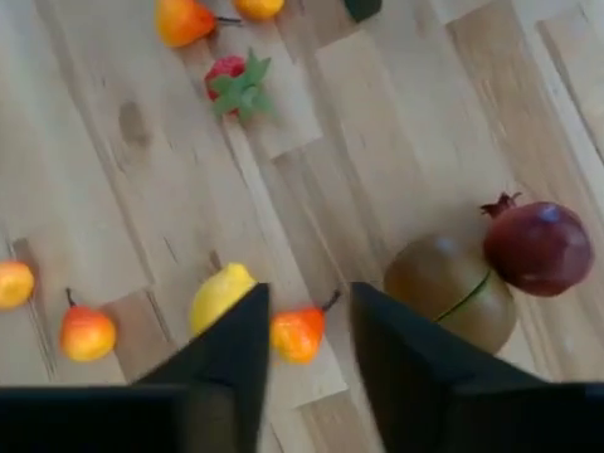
Prompt: How far would I have to move to get from the dark red pomegranate seen at (537,246) to the small orange fruit seen at (298,334) in a straight line (mm)?
Response: 125

Prompt: If I'm looking through this camera, how far away is point (587,266) (mm)?
Response: 195

Prompt: Estimate how far point (283,102) lies from the kiwi seen at (446,290) in the physical scene. Answer in mm.
Response: 142

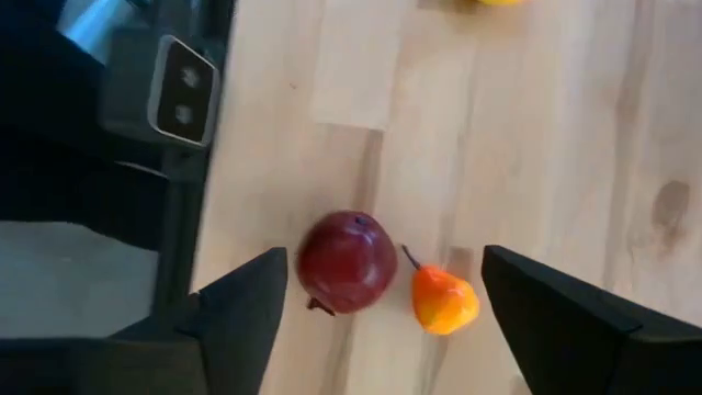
Prompt: How far would I have to move to get from point (187,262) to the dark red fruit seen at (348,263) in a straight line (mm)?
Response: 101

Prompt: If I'm looking through this camera, how far away is point (187,262) (mm)?
Response: 194

Prompt: Estimate how far the small orange fruit seen at (445,301) lies from point (201,227) in the physical scene. Answer in mm.
Response: 135

